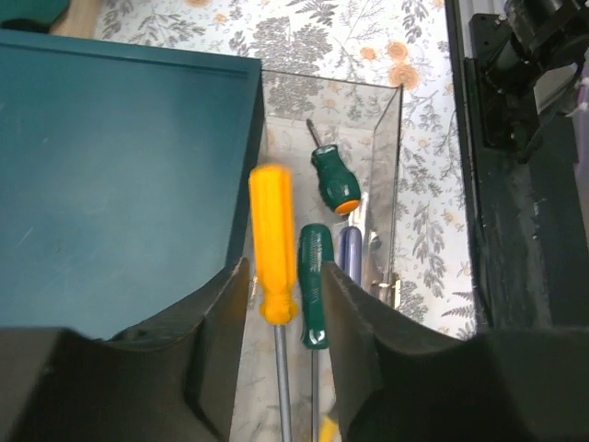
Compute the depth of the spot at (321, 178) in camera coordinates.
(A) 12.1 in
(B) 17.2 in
A
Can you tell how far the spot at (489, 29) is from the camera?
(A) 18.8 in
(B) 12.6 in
A
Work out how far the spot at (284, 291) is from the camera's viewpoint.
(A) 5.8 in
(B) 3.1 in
A
